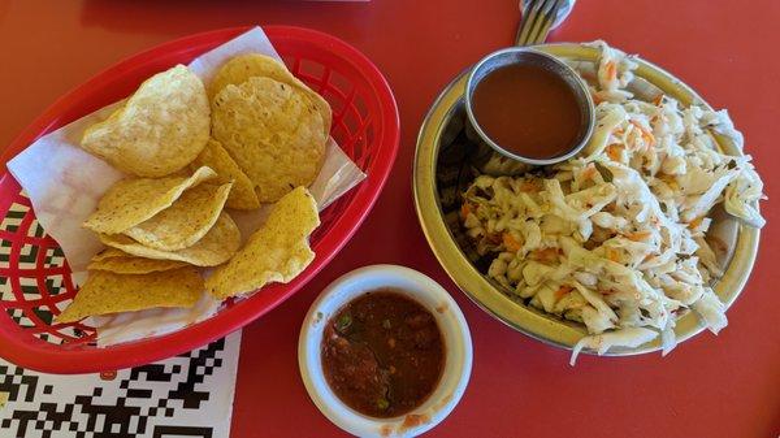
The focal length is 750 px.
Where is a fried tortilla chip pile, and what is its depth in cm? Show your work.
Pixel: (202, 183)
Edge pixels: (72, 321), (295, 79)
Size in the image = sqrt((295 - 72)^2 + (321 - 79)^2) = 329 px
Physical size: about 16.5 cm
Depth = focal length * physical size / size in the image = 750 * 16.5 / 329 = 37.6 cm
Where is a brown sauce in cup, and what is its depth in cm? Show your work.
Pixel: (382, 354)
Edge pixels: (382, 289), (384, 417)
Size in the image = sqrt((384 - 382)^2 + (417 - 289)^2) = 128 px
Physical size: about 6.3 cm
Depth = focal length * physical size / size in the image = 750 * 6.3 / 128 = 36.9 cm
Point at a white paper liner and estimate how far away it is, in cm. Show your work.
Pixel: (91, 176)
Edge pixels: (44, 228), (330, 139)
Size in the image = sqrt((330 - 44)^2 + (228 - 139)^2) = 300 px
Physical size: about 15.0 cm
Depth = focal length * physical size / size in the image = 750 * 15.0 / 300 = 37.5 cm
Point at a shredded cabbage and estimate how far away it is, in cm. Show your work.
Pixel: (620, 219)
Edge pixels: (516, 294), (735, 130)
Size in the image = sqrt((735 - 516)^2 + (294 - 130)^2) = 274 px
Physical size: about 13.5 cm
Depth = focal length * physical size / size in the image = 750 * 13.5 / 274 = 37.0 cm
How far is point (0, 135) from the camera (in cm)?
41.7
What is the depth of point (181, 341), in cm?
32.7
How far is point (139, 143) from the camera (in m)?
0.374
